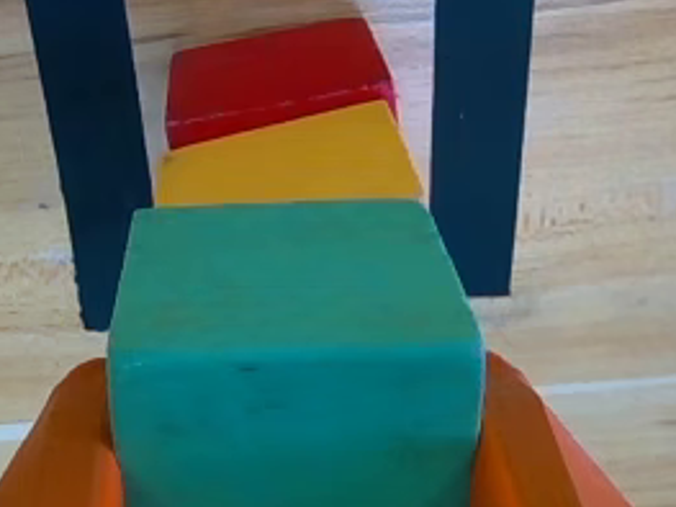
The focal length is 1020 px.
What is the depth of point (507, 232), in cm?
23.1
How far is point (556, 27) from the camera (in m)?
0.205
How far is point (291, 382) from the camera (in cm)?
10.8
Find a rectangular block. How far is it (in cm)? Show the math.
Location: (294, 341)
Endpoints: (115, 417), (480, 409)
Size in the image = sqrt((480 - 115)^2 + (417 - 409)^2) = 365 px
Actual size: about 3.9 cm
Distance = focal length * actual size / size in the image = 1020 * 3.9 / 365 = 10.9 cm
